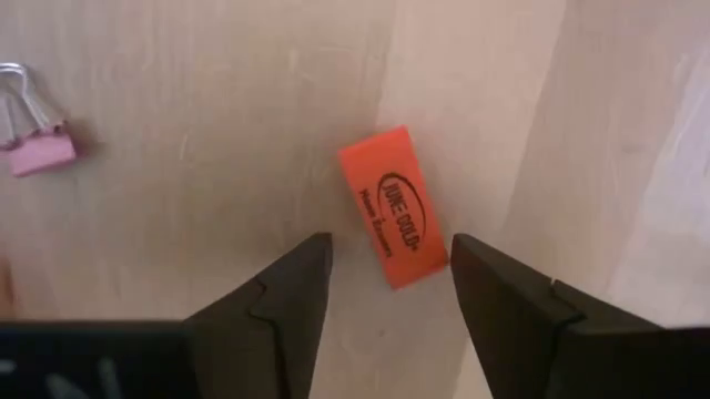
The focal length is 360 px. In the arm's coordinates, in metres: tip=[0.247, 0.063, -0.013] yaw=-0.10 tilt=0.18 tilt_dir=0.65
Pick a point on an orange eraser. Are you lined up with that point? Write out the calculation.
Orange eraser: pixel (391, 207)
Spot straight below the gripper: (389, 259)
Gap right in the picture ≈ -0.002 m
Gap up in the picture ≈ 0.018 m
Picture right, in the arm's axes = (cos(yaw), sin(yaw)) = (cos(-0.10), sin(-0.10)) = (0.995, -0.100)
Picture up, in the arm's axes = (-sin(yaw), cos(yaw)) = (0.100, 0.995)
Move = gap right × picture right + gap up × picture up = -0.002 × (0.995, -0.100) + 0.018 × (0.100, 0.995) = (0.000, 0.018) m
Goal = tip + move = (0.247, 0.063) + (0.000, 0.018) = (0.247, 0.081) m
Length of the move = √(0.000² + 0.018²) = 0.018 m
Lined up (within 0.02 m)? 0.018 < 0.02, so yes
